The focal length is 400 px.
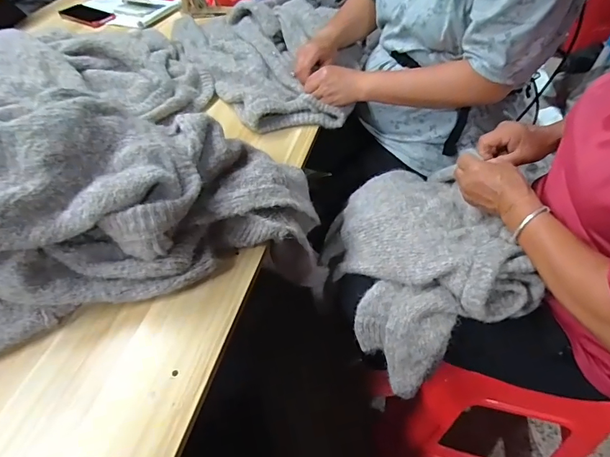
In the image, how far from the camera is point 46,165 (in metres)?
0.451

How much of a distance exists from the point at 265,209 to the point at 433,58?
448 millimetres

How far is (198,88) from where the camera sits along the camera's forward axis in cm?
83.6

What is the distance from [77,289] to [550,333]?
603 millimetres

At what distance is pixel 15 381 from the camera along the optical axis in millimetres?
443

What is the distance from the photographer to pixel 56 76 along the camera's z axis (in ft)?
2.400

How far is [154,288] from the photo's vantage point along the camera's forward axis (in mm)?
498

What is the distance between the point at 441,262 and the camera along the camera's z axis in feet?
1.763

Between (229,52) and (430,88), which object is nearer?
(430,88)

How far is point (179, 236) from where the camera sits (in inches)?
19.78

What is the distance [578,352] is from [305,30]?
2.647ft

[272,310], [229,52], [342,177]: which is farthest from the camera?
[342,177]

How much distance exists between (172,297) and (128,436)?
166mm

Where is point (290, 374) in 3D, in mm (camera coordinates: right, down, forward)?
(-37, 370, 1010)

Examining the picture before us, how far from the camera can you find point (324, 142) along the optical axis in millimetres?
1478

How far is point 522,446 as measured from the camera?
0.997m

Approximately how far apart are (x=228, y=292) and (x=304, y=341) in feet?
1.895

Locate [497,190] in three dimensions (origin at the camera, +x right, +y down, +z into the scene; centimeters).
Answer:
(25.5, -5.0, 53.4)

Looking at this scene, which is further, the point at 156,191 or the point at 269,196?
the point at 269,196

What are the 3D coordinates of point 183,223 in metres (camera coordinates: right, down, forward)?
(-0.154, -0.006, 0.509)

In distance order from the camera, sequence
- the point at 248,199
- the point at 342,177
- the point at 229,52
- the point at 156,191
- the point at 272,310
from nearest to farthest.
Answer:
the point at 156,191, the point at 248,199, the point at 229,52, the point at 272,310, the point at 342,177

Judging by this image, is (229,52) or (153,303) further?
(229,52)

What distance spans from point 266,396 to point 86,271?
612 mm
